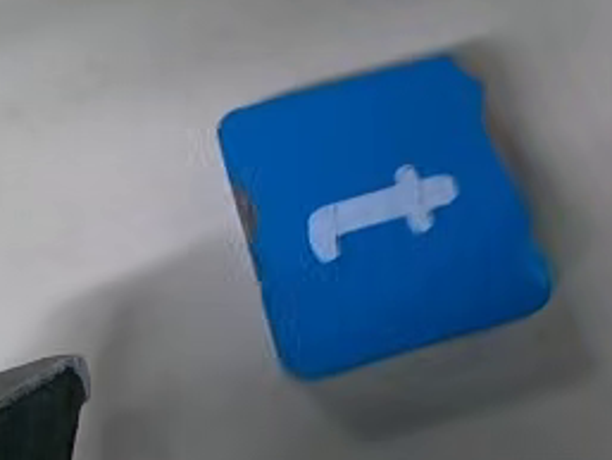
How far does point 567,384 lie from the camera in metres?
0.113

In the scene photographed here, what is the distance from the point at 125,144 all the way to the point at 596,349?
0.065 metres

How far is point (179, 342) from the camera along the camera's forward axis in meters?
0.116

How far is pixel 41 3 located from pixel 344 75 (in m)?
0.041

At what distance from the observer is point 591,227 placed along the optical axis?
0.119m

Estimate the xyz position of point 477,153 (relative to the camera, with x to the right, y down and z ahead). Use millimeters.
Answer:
(19, -8, 107)

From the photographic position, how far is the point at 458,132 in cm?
10.8

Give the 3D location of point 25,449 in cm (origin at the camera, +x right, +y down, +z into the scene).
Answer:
(-2.5, 2.0, 8.3)

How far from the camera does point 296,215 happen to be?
0.345 feet

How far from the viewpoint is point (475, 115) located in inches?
4.31

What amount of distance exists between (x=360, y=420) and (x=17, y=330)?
4.4 centimetres

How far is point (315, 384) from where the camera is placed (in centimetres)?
11.4

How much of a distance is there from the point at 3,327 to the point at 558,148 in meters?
0.074

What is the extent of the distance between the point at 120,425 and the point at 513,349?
49 millimetres

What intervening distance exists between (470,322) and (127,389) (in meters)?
0.043

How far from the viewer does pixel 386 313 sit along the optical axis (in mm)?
101

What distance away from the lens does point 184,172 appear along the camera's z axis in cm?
12.1

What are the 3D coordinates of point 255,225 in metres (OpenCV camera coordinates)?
(-0.005, 0.000, 0.106)
